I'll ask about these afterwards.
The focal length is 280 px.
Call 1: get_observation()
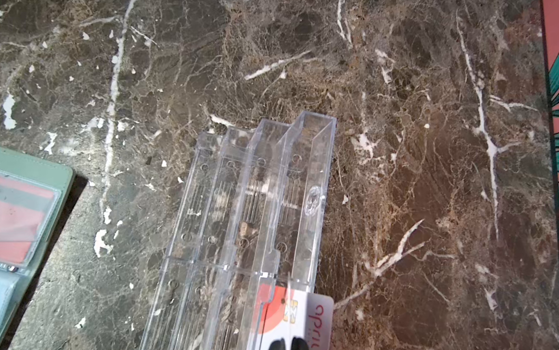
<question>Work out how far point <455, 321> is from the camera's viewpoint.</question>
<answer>Roughly 25.3 cm.</answer>
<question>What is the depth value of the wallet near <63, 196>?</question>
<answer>Approximately 22.5 cm.</answer>
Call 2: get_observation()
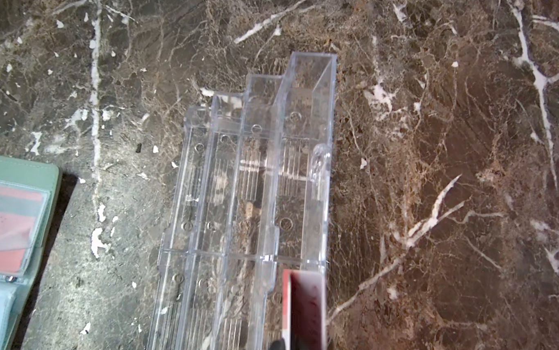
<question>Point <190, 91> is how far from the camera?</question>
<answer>Estimated at 24.9 cm.</answer>
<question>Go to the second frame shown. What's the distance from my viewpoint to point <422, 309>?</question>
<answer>Roughly 20.6 cm from the viewpoint.</answer>
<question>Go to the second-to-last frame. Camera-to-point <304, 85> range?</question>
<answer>Point <304, 85> sits about 30.8 cm away.</answer>
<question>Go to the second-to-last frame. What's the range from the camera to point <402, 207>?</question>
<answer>It's about 28.1 cm away.</answer>
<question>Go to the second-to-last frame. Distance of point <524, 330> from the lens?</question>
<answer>About 26.2 cm from the camera.</answer>
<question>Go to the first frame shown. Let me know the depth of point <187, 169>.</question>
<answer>Approximately 25.7 cm.</answer>
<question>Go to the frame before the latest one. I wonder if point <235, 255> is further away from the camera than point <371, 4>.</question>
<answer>No</answer>
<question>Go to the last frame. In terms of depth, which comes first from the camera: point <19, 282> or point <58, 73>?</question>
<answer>Point <19, 282> is closer to the camera.</answer>
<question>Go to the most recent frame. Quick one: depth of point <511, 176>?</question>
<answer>Point <511, 176> sits about 24.0 cm away.</answer>
